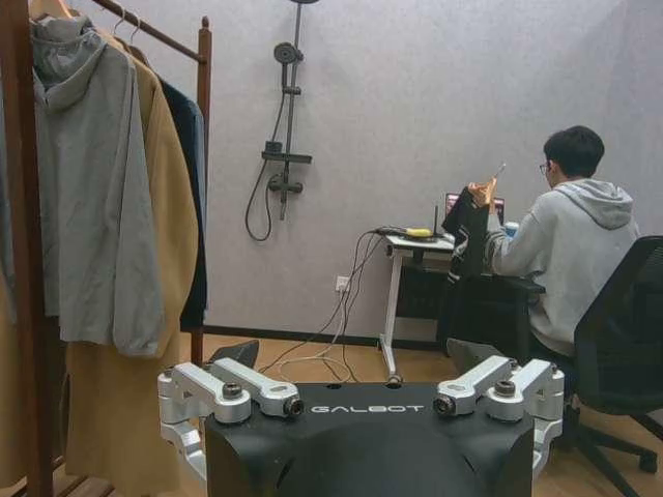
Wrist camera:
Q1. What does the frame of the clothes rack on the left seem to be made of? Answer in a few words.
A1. Dark brown wood

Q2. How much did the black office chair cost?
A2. I can't tell the chair's price from this photo.

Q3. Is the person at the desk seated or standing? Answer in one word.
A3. Seated

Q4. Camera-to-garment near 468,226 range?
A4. 1.54 m

